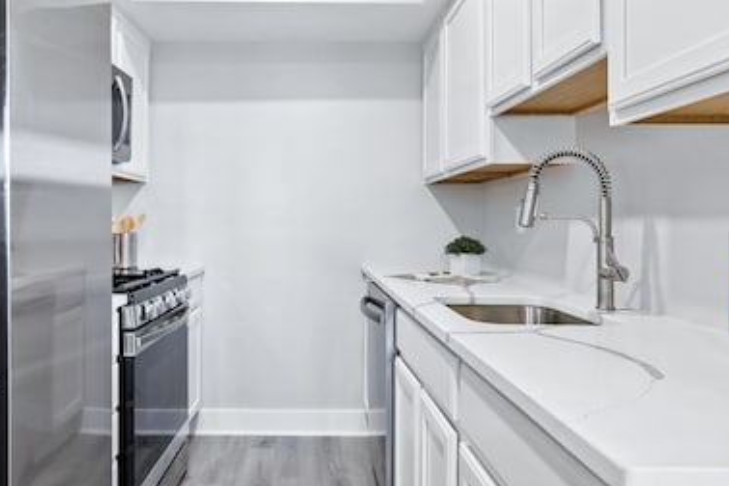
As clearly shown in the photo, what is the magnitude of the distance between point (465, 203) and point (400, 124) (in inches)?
23.3

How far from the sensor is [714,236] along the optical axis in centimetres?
157

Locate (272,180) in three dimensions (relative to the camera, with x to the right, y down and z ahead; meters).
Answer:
(-0.54, -0.36, 3.63)

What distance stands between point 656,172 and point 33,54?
5.16ft

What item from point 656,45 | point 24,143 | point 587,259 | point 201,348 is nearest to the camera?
point 24,143

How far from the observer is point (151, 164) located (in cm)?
355

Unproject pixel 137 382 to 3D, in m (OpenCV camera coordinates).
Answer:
(-0.80, 0.49, 2.20)

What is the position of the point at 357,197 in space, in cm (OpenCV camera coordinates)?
(-5, -26, 369)

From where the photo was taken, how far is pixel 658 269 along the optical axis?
180cm

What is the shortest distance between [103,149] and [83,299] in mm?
358

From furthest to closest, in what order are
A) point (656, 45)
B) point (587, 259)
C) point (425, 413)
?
point (587, 259) → point (425, 413) → point (656, 45)

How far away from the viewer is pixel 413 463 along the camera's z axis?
204 centimetres

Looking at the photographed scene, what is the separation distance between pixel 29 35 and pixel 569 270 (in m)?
1.97

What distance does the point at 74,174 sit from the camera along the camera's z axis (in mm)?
1245

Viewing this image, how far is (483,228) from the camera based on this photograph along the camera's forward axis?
3.68 m

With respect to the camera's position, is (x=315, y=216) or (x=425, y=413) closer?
(x=425, y=413)

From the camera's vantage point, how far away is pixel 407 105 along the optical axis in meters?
3.68

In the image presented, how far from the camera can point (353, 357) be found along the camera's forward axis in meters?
3.68

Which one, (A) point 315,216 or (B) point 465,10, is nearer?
(B) point 465,10

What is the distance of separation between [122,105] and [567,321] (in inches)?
79.7

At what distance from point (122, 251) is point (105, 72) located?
71.6 inches

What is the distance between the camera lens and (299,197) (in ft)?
12.0

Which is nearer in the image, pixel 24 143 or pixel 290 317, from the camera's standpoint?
pixel 24 143
